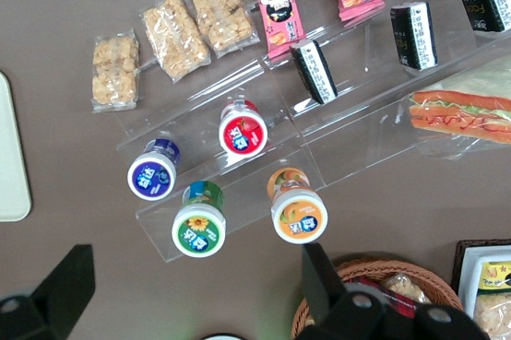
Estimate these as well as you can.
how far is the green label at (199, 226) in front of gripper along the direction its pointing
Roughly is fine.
8 in along the approach axis.
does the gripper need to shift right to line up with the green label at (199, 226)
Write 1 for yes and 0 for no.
0
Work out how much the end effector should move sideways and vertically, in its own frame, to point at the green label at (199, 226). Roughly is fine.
Move the gripper 1 in left and 3 in down.
